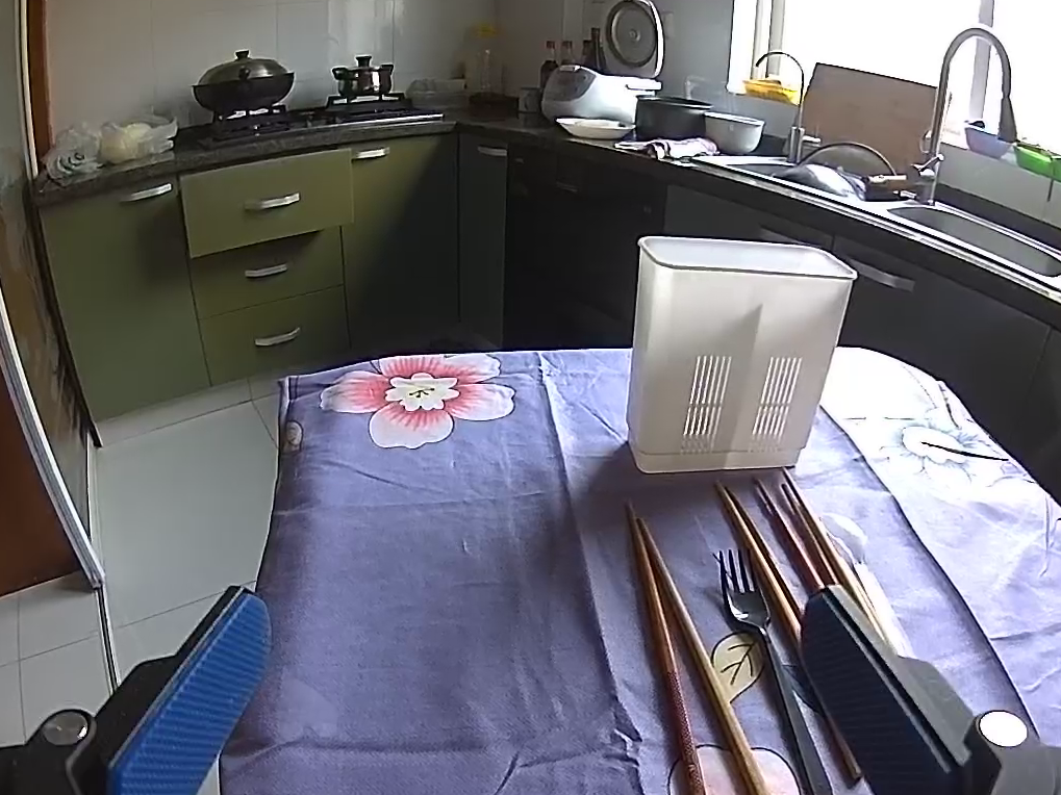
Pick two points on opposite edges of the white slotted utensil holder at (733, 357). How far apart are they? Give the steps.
True span ≈ 16.8 cm
Opposite edges: (732, 472), (748, 241)
Span in the image = sqrt((748 - 732)^2 + (472 - 241)^2) = 232 px
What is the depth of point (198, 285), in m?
1.60
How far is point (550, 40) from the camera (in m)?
2.03
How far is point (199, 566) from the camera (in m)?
1.29
